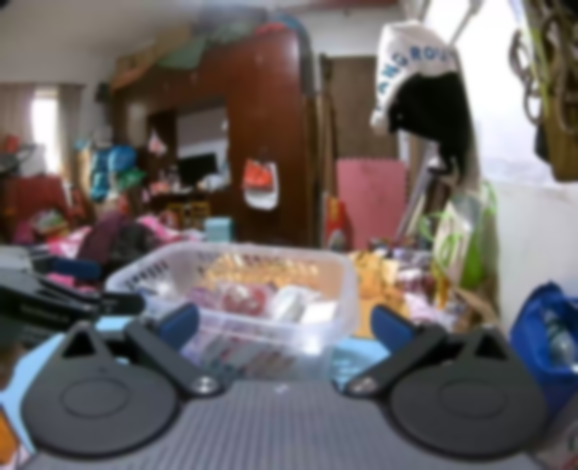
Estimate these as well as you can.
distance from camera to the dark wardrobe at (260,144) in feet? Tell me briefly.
7.9 ft from the camera.
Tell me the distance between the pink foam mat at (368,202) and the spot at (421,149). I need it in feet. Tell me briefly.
About 2.6 ft.
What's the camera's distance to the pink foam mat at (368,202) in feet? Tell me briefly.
Roughly 8.6 ft from the viewpoint.
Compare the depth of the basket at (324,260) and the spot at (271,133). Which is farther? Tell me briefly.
The spot at (271,133) is the farther one.
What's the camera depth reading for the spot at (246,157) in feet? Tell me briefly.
The camera is 8.2 ft from the spot at (246,157).
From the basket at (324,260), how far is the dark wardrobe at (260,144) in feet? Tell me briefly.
It comes to 7.4 ft.
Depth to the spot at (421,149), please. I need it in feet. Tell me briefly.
The depth is 7.6 ft.
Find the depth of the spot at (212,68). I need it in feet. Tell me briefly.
Roughly 7.6 ft.
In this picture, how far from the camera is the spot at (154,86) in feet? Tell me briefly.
That's 8.4 ft.
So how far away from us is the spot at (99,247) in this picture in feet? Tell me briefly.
Roughly 3.6 ft.
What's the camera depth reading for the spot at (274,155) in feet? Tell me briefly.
The depth is 7.9 ft.
